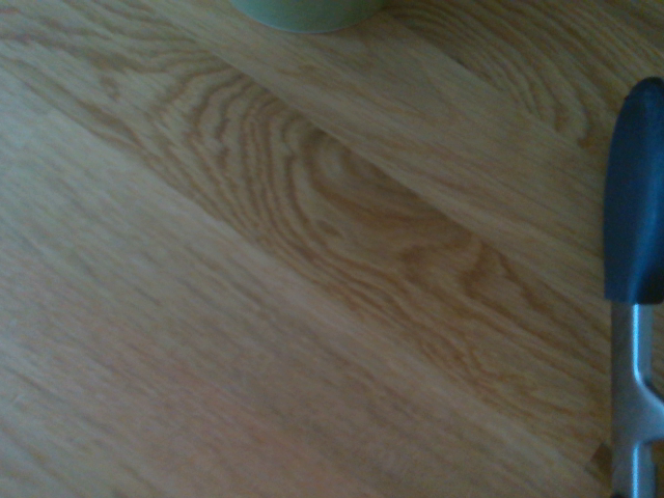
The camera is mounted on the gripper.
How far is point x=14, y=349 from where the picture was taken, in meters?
0.236 meters

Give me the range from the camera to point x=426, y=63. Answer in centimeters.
24.7 centimeters

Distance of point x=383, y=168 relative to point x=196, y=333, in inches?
3.8 inches

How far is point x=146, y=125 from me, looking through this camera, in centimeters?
24.2 centimeters

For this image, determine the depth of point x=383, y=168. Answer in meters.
0.244 meters

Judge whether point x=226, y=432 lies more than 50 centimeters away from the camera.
no

